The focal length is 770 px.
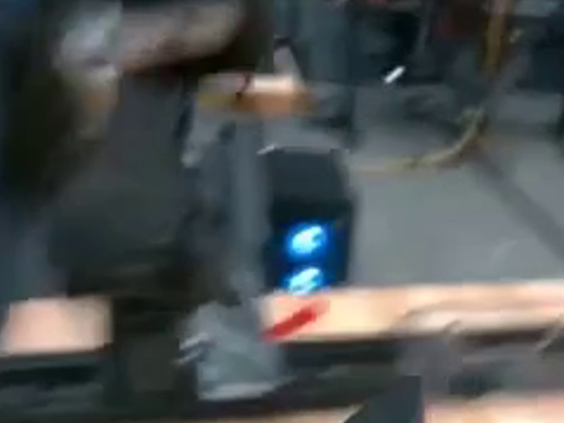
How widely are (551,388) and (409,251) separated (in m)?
2.408

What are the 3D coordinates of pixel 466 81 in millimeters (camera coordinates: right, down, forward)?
(1064, -752, 4393)

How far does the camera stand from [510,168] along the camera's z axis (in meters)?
4.128

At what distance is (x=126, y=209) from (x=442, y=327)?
280mm

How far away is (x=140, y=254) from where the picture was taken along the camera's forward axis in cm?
46.3

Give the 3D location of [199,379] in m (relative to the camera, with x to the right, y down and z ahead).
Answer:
(-0.052, 0.111, 0.525)

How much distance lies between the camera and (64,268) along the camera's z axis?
0.482 meters

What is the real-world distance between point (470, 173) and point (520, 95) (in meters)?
0.905

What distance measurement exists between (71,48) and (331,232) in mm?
1839

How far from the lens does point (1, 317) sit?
0.181 meters

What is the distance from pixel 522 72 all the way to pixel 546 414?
4.225 meters

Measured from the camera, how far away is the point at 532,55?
4.436 metres

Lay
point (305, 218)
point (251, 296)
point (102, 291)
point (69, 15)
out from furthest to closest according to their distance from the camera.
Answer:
point (305, 218) → point (251, 296) → point (102, 291) → point (69, 15)

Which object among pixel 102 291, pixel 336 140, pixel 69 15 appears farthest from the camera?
pixel 336 140

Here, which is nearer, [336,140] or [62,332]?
[62,332]

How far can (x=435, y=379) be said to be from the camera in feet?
1.790

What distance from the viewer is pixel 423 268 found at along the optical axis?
2794 millimetres

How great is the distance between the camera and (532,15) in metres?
4.316

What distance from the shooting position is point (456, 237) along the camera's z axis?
3134 millimetres

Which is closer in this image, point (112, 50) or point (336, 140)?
point (112, 50)

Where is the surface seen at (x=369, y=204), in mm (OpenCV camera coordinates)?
(400, -32, 3472)

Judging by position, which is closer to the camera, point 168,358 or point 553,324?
point 168,358

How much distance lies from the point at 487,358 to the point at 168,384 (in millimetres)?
231
